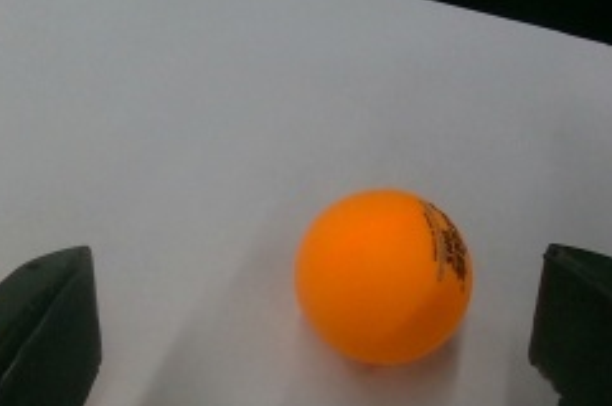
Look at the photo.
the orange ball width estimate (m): 0.04
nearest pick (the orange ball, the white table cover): orange ball
